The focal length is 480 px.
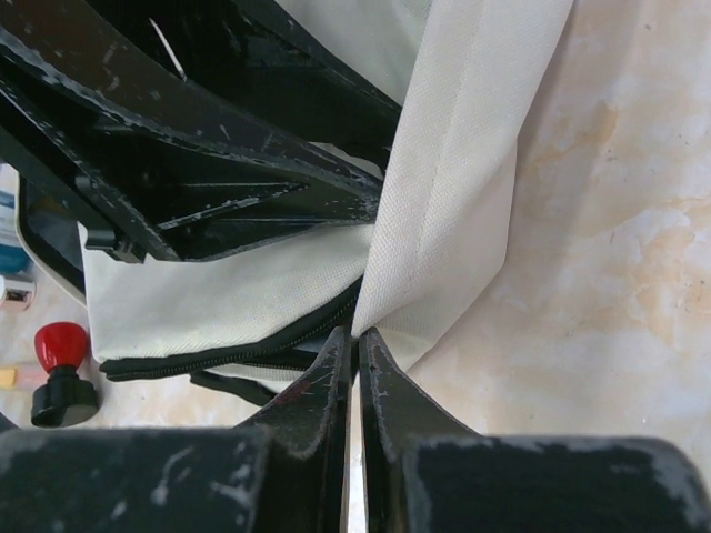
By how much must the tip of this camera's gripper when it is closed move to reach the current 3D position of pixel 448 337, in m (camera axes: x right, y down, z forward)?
(0.042, 0.011, 0.074)

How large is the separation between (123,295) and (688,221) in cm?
22.2

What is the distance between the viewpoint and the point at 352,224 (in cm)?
16.3

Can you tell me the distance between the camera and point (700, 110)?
0.184 metres

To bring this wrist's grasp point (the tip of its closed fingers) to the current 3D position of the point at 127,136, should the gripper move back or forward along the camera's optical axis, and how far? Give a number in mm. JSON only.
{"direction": "back", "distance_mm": 21}

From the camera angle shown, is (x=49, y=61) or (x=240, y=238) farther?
(x=240, y=238)

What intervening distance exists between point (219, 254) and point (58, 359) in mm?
285

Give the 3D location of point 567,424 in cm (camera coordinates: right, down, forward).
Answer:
(8.4, 6.3, 18.7)

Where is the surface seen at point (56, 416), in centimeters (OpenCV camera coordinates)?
(-21.7, 10.9, 35.2)

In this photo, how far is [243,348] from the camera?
0.543 ft

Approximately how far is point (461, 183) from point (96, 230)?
115mm

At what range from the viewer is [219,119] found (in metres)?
0.123

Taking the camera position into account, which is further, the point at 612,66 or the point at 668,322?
the point at 612,66

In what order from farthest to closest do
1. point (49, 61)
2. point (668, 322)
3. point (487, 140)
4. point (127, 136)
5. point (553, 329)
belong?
point (553, 329), point (668, 322), point (487, 140), point (127, 136), point (49, 61)

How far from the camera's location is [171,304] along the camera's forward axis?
0.186 meters

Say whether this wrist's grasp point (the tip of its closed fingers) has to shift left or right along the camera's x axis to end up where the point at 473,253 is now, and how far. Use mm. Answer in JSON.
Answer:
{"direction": "right", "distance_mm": 42}

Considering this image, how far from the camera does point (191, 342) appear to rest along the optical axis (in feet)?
0.578

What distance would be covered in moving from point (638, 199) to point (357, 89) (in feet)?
0.401

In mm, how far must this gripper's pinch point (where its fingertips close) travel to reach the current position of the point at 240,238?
53

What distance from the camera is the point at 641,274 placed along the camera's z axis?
18.3 centimetres

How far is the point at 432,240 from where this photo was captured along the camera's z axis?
0.143 m

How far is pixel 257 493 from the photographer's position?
32 mm

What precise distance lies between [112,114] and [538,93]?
18.6 centimetres

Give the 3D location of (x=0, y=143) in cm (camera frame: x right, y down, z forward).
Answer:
(-8.5, -2.9, 11.7)

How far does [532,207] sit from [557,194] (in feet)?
0.038

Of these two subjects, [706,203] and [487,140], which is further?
[706,203]

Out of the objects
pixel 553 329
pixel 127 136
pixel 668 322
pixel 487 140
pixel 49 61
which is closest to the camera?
pixel 49 61
